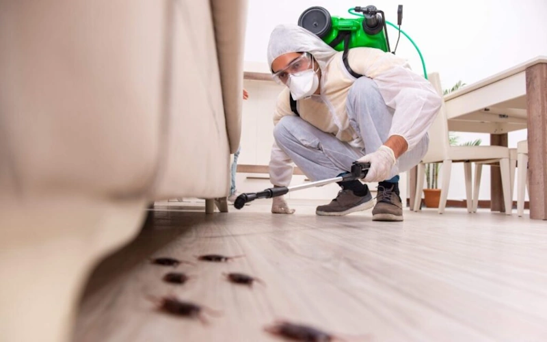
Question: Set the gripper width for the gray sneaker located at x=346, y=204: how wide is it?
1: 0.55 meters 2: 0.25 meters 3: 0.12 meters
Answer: 3

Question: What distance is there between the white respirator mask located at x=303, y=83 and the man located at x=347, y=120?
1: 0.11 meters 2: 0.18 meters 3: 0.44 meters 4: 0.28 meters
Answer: 4

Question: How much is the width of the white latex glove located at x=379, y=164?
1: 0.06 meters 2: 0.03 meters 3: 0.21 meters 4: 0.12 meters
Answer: 4

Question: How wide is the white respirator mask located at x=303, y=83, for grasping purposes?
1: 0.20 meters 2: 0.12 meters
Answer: 2

